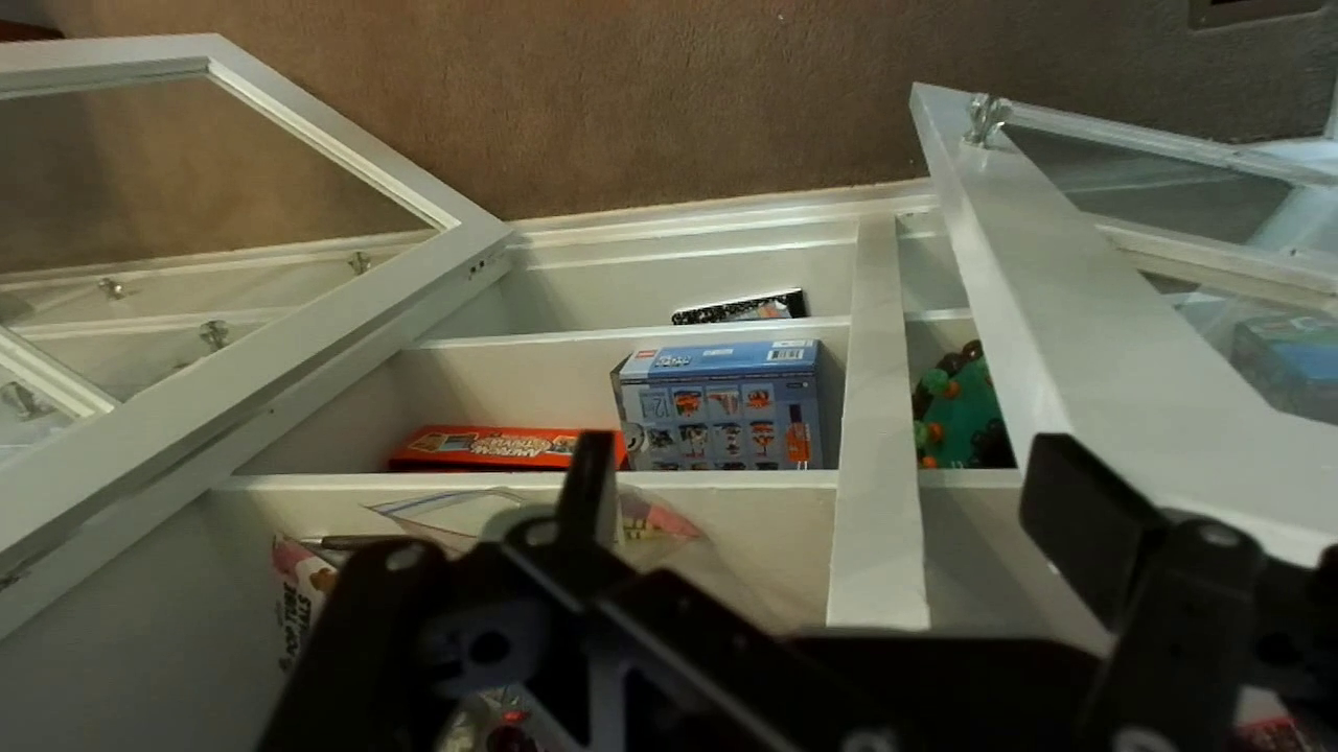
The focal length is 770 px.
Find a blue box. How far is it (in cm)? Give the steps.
Position in the image: (717, 403)
Endpoints: (618, 409), (817, 403)
Size in the image = √((817 - 618)² + (409 - 403)²) = 199 px
True size ≈ 19.5 cm
Distance from the camera = focal length × true size / size in the image = 770 × 19.5 / 199 = 75.5 cm
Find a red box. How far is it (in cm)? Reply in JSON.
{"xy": [443, 447], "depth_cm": 85.9}
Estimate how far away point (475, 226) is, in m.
1.067
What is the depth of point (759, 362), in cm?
72.1
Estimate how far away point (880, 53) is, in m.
1.002
